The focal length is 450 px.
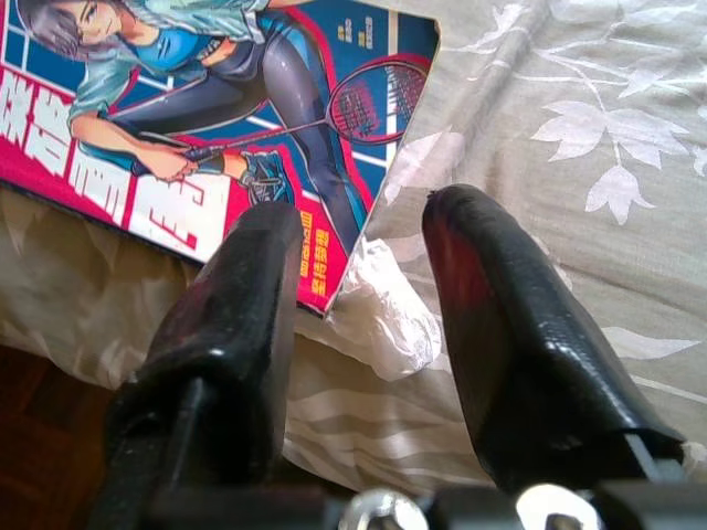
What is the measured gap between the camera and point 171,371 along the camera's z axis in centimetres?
6.4

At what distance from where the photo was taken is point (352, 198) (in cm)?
19.3

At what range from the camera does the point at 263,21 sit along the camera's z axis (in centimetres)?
21.1

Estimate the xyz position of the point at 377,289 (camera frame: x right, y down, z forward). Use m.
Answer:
(0.012, 0.014, 0.196)

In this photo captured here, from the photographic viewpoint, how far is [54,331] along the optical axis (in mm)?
213

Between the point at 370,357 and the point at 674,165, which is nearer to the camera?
the point at 370,357

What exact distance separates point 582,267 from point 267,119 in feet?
0.53

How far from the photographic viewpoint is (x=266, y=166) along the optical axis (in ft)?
0.64

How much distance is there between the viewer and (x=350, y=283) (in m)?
0.19

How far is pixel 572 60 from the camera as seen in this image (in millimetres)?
234

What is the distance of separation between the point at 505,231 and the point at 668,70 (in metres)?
0.24

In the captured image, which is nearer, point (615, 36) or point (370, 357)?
point (370, 357)

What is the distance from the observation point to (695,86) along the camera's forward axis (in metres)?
0.23

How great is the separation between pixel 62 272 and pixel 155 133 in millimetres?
77

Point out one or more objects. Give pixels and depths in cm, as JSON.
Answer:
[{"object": "comic book", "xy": [221, 120], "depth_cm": 19.9}]

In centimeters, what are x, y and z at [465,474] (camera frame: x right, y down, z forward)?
(5.4, 10.2, 20.7)

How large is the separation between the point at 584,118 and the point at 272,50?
16.1cm
